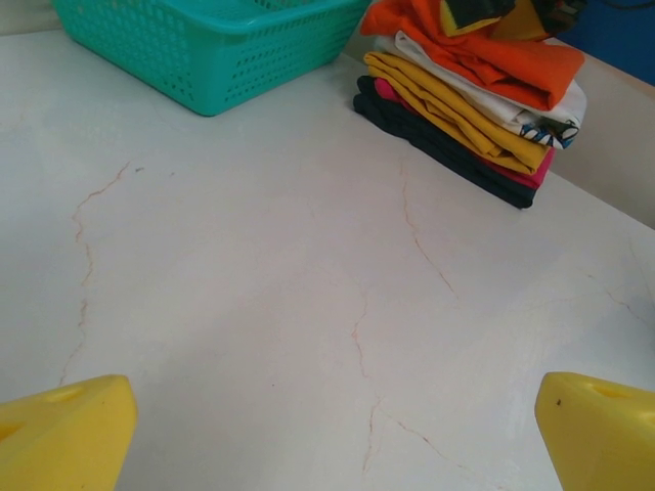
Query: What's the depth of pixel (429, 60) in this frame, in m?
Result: Pixel (429, 60) sits about 0.423 m away.
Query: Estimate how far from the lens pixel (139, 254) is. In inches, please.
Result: Pixel (139, 254) sits about 10.5 in away.
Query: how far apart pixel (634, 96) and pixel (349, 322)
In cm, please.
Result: That's roughly 49.3 cm.
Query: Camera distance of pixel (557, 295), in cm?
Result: It's roughly 36.3 cm from the lens.
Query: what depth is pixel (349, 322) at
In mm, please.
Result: Roughly 277 mm.
